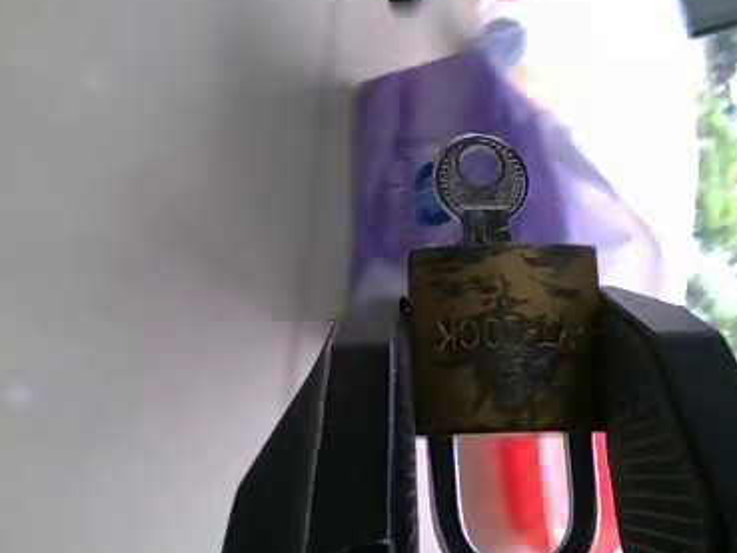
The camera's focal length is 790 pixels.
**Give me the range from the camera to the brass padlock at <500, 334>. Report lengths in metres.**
0.094 m

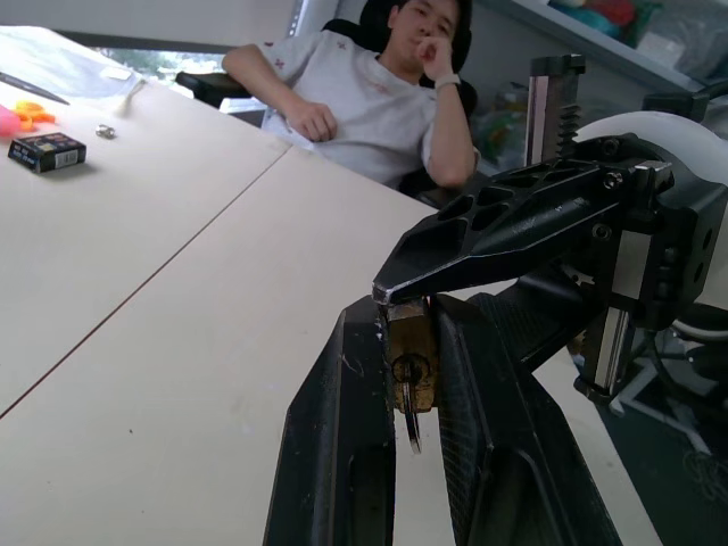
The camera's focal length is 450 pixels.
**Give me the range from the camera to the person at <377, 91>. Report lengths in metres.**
1.030 m

